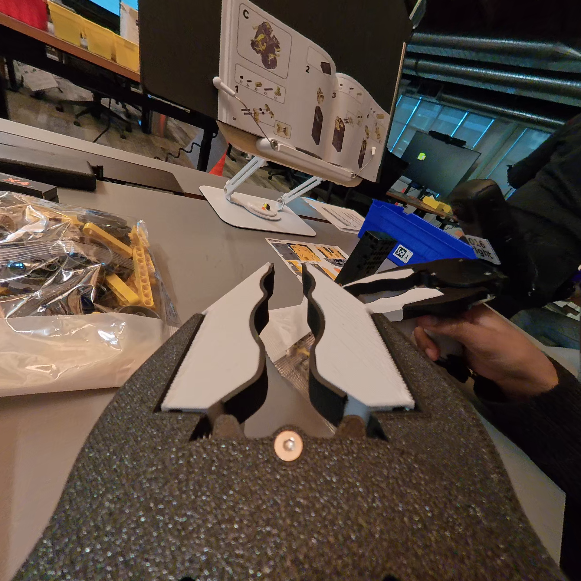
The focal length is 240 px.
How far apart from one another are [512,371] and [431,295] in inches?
4.35

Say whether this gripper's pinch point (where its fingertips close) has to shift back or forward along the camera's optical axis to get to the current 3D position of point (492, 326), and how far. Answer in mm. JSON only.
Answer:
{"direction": "forward", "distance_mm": 81}

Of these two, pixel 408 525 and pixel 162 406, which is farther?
pixel 162 406

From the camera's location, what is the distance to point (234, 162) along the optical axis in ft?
13.08

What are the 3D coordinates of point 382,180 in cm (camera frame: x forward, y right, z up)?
(217.6, 82.0, 98.5)

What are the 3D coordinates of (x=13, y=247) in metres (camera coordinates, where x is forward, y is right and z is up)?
(0.164, -0.187, 0.029)

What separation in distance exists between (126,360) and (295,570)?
161 mm

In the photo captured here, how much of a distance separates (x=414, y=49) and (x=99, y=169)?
22.057 ft

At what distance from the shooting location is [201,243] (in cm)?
33.4

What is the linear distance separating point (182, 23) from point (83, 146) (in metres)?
0.31

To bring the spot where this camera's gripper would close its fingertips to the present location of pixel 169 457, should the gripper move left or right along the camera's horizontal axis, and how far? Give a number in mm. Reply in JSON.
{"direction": "left", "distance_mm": 25}

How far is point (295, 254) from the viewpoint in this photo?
426 mm

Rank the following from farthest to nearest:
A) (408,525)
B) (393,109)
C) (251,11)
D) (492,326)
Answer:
(393,109)
(251,11)
(492,326)
(408,525)

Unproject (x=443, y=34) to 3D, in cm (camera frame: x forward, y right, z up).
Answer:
(406.4, 254.5, 427.6)

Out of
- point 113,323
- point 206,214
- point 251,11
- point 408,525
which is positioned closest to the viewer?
point 408,525

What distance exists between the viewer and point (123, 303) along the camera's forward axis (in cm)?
18.7

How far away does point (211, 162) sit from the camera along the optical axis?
2093mm

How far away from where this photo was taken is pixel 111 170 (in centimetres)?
39.7

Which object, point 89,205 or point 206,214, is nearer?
point 89,205

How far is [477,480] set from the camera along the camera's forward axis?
5.0 centimetres

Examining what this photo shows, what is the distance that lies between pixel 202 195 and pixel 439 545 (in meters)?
0.52

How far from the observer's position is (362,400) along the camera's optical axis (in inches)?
2.55

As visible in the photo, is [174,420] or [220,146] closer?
[174,420]

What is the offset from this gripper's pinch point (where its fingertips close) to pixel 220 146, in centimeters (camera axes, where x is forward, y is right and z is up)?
(184.5, -57.4, 117.0)

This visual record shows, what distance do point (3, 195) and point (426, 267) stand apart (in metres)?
0.38

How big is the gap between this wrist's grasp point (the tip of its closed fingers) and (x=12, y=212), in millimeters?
204

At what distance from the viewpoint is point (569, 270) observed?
0.86 m
